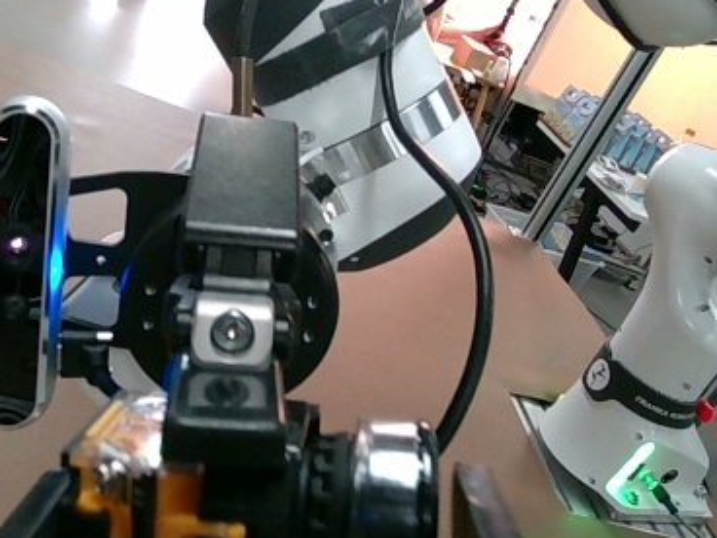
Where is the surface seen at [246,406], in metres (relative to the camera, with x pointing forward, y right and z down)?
(0.147, -0.022, 0.026)

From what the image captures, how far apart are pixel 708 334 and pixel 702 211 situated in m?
0.135

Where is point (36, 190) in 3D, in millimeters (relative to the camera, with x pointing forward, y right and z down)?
(241, -106, -26)

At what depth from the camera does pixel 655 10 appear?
18.41 inches

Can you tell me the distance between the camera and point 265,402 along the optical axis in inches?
5.85

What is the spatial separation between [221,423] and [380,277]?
3.402 ft

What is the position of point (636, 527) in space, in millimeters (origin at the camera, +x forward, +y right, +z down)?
(918, 321, 298)

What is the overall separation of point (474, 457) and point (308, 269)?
0.679 metres

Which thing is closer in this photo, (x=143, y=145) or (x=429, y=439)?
(x=429, y=439)

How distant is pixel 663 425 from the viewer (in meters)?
0.899

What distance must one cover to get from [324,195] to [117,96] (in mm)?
1040

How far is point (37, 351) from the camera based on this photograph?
0.255 m

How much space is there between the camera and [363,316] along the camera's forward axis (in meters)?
1.049

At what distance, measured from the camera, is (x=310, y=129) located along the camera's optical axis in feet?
1.315

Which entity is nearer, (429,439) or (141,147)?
(429,439)

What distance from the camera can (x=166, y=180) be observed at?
322mm

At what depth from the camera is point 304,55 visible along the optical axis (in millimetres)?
388

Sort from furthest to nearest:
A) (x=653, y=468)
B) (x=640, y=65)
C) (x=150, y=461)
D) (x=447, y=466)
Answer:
(x=640, y=65), (x=653, y=468), (x=447, y=466), (x=150, y=461)

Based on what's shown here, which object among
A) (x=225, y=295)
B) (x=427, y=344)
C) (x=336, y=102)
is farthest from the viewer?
(x=427, y=344)

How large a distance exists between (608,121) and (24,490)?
53.08 inches

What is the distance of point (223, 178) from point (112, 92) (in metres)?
1.233

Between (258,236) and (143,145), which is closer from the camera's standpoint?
(258,236)

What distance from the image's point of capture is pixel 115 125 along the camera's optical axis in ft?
3.998
